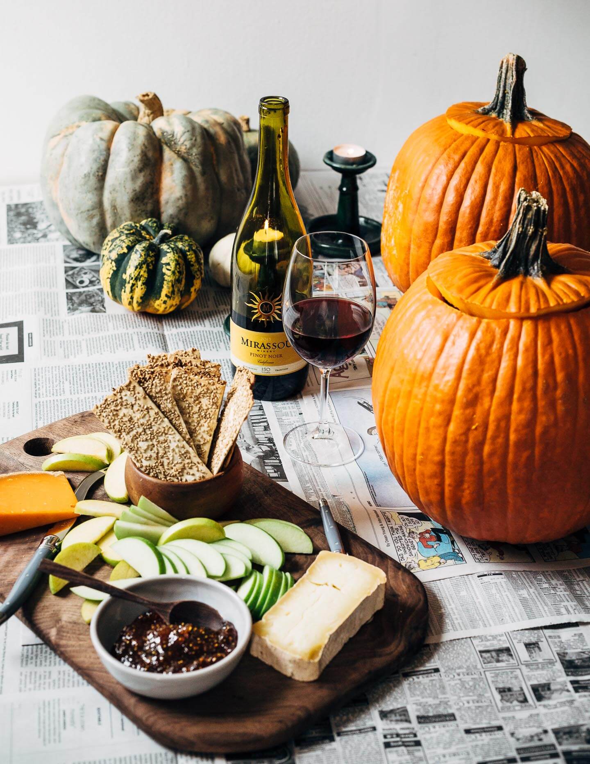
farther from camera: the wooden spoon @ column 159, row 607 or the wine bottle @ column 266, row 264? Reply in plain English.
Of the wooden spoon @ column 159, row 607 and the wine bottle @ column 266, row 264, the one sitting further away is the wine bottle.
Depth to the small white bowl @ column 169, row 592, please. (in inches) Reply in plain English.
The small white bowl @ column 169, row 592 has a depth from the camera of 32 in.
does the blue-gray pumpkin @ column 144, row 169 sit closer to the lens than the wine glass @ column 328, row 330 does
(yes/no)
No.
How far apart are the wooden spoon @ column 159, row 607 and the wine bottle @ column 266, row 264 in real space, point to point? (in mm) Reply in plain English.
The real-world distance between the wooden spoon @ column 159, row 607 and the wine bottle @ column 266, row 264 is approximately 390 mm.
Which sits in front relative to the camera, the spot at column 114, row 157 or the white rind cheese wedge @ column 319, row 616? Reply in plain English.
Looking at the spot at column 114, row 157 and the white rind cheese wedge @ column 319, row 616, what sits nearer the lens is the white rind cheese wedge @ column 319, row 616.
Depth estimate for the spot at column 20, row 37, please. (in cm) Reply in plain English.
From the viewpoint of this photo, the spot at column 20, row 37 is 157 cm away.
